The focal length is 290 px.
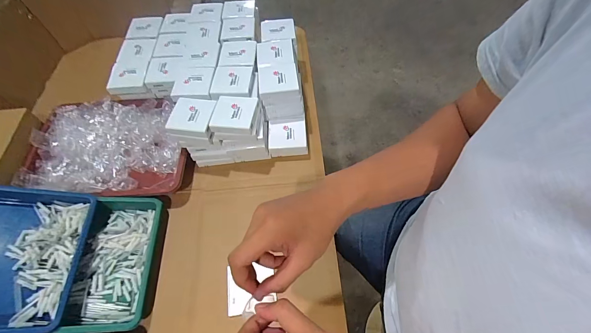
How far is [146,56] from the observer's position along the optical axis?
2.339 ft

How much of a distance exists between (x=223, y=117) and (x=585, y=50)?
0.51 metres

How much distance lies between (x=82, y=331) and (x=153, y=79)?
511 millimetres

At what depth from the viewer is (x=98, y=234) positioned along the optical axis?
56.3 centimetres

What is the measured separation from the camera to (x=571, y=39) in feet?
0.70

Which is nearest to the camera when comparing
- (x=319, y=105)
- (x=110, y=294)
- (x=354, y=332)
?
(x=110, y=294)

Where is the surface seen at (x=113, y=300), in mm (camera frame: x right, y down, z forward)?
(-322, 236, 517)

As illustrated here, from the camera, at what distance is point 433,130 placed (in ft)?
1.31

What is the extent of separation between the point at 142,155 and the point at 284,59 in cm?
39.1

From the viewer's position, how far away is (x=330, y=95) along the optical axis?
1985mm

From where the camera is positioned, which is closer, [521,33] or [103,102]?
[521,33]

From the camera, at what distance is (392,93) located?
1.91 metres

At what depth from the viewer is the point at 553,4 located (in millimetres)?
242

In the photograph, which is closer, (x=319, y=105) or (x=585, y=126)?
(x=585, y=126)

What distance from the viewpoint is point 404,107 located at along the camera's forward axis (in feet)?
5.70

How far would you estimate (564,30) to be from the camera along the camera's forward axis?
0.739 feet

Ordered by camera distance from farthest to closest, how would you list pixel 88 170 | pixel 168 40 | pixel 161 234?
pixel 168 40 > pixel 88 170 > pixel 161 234

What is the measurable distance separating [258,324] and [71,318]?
0.41 meters

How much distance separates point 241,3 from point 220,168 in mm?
441

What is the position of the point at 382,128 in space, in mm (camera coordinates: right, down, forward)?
(494, -215, 1665)

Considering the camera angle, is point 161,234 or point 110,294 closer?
point 110,294

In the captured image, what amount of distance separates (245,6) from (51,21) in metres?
0.70

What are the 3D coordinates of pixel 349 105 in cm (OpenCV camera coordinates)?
(36.4, -41.3, 198.6)
